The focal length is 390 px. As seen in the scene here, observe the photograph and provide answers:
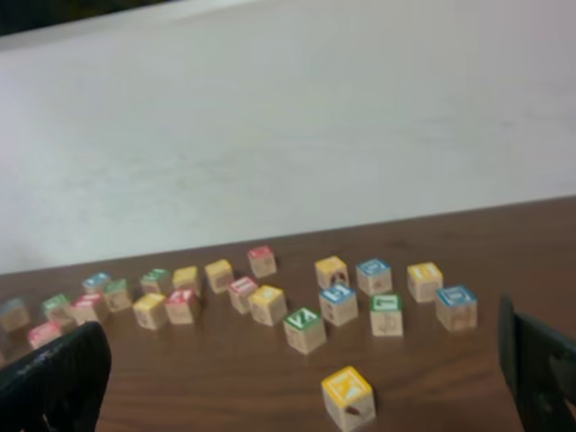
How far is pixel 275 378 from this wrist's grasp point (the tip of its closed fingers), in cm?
29.8

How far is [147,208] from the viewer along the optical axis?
65.0cm

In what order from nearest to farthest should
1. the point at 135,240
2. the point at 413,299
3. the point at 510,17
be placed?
the point at 413,299, the point at 510,17, the point at 135,240

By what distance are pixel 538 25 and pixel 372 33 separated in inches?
8.90

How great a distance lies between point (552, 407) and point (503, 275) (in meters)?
0.418

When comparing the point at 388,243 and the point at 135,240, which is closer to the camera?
the point at 388,243

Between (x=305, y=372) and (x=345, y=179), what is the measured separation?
1.078 feet

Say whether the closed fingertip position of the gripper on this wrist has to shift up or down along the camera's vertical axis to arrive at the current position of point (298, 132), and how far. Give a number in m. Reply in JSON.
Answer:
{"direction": "up", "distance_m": 0.161}

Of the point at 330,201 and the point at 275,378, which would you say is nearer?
the point at 275,378

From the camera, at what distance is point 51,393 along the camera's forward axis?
0.240 feet

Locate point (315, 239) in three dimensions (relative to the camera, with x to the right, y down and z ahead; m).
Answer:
(0.044, 0.037, 0.625)

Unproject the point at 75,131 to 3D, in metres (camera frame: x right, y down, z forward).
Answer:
(-0.330, -0.131, 0.607)

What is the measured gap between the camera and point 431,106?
564mm

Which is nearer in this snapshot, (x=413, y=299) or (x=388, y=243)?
(x=413, y=299)

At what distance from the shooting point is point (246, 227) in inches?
25.77

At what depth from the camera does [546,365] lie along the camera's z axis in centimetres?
7.7

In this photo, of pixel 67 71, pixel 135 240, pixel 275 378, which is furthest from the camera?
pixel 135 240

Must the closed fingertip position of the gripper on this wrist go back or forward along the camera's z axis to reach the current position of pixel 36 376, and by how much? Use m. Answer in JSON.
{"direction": "back", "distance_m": 0.023}

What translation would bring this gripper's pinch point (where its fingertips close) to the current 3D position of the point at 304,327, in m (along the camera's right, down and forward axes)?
(0.014, 0.075, 0.288)

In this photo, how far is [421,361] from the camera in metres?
0.352

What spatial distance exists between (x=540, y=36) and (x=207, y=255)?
0.584 metres

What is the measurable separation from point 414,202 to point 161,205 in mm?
414

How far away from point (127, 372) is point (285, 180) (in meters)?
0.344

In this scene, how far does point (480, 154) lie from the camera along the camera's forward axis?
588 millimetres

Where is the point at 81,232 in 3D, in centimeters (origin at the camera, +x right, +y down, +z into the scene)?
(-35.5, 2.8, 67.5)

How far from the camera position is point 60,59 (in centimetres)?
56.8

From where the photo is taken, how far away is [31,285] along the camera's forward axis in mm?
656
